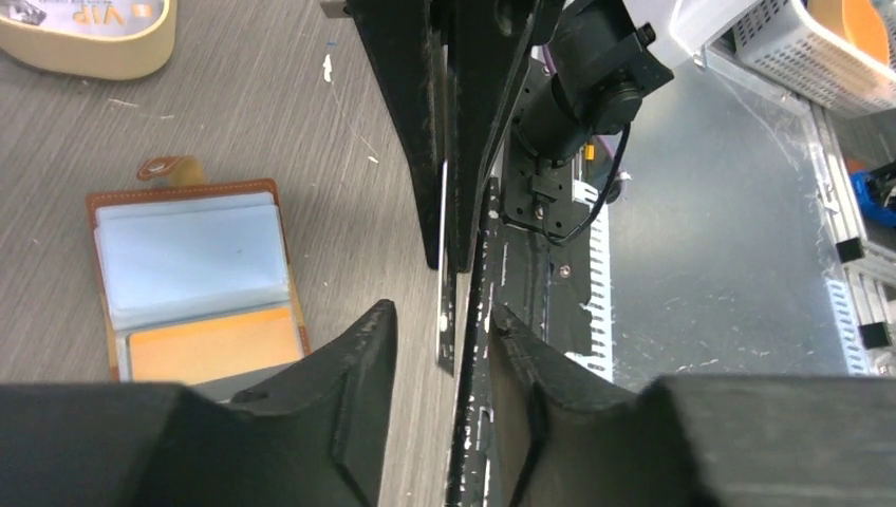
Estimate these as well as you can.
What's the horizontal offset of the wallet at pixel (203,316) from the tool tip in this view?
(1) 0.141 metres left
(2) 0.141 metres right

(1) 0.141 metres left

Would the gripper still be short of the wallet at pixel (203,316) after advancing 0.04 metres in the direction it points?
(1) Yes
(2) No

(1) Yes

